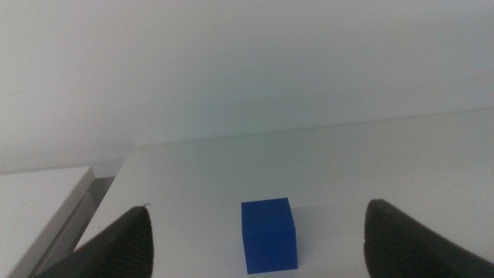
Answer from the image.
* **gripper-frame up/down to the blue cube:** 12.3 cm down
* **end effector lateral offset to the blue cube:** 1.5 cm to the right
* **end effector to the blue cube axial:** 17.0 cm
